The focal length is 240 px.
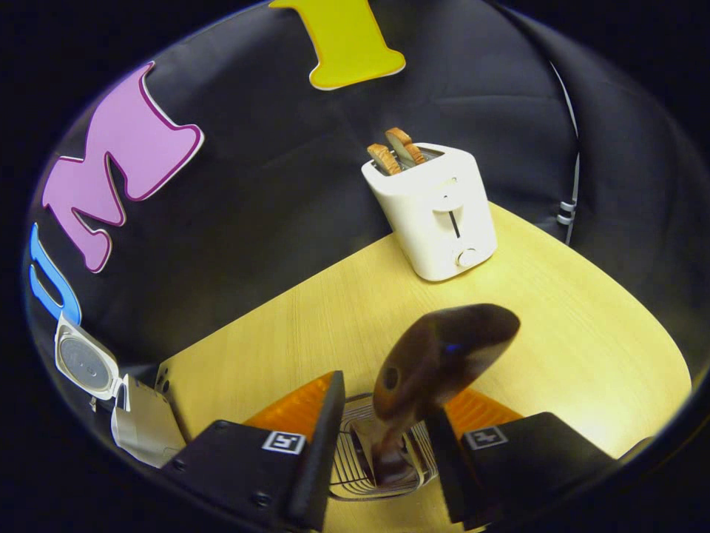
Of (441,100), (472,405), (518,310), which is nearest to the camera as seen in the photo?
(472,405)

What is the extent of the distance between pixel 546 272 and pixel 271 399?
1.462ft

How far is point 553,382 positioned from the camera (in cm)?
14.2

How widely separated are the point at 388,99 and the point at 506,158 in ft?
0.857

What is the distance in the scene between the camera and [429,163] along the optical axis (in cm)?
23.8

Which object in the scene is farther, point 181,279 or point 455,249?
point 181,279

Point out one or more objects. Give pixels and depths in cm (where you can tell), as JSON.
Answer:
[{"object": "toaster", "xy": [439, 211], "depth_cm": 23.4}, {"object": "rice cooker", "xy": [140, 422]}, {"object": "wooden spoon", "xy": [424, 370]}, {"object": "wire chopstick holder", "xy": [369, 474]}]

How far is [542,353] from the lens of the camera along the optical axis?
17.2cm

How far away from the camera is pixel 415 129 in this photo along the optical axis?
1.120 ft

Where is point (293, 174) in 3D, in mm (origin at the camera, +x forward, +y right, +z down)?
(339, -97, -163)

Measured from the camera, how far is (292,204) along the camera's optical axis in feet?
1.229

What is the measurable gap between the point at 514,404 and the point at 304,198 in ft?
1.397

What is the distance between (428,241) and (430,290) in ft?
0.300

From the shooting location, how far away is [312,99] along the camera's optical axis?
0.850ft

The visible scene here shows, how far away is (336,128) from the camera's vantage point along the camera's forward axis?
0.307 meters

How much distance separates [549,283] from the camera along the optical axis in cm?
22.0

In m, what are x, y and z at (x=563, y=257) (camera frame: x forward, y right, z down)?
(0.230, 0.279, -0.017)
